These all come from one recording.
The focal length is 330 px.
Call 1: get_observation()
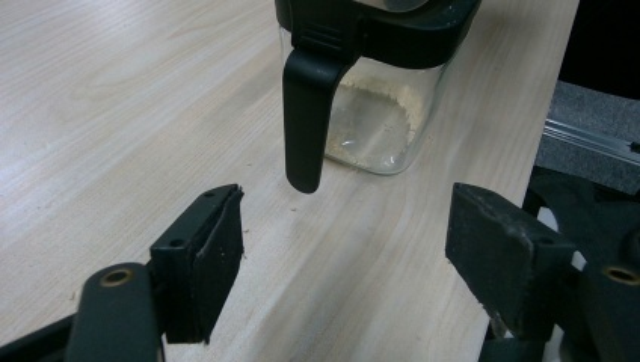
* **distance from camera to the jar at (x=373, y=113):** 6 in
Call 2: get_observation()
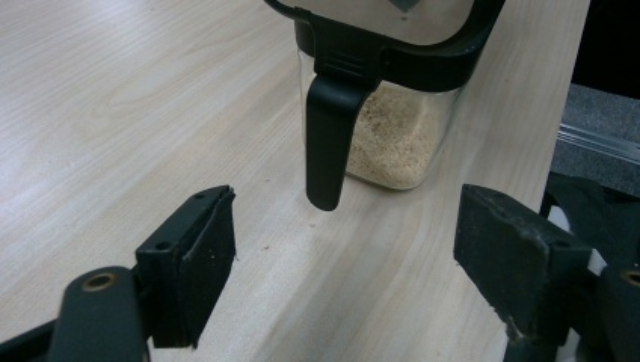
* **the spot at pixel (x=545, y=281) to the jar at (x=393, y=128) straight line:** 3 in
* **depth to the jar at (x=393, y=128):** 6 in
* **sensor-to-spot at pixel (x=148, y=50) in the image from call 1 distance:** 9 in
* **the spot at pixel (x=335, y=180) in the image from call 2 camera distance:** 5 in
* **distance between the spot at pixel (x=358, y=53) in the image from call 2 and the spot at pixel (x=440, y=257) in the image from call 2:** 4 in
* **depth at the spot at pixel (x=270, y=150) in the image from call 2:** 8 in
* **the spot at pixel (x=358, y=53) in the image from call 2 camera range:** 4 in
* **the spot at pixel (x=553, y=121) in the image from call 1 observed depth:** 38 in
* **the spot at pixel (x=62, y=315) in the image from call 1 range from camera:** 5 in
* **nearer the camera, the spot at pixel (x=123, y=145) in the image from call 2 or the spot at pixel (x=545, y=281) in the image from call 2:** the spot at pixel (x=545, y=281) in the image from call 2
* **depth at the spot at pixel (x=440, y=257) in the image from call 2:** 6 in
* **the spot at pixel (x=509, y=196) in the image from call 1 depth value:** 7 in
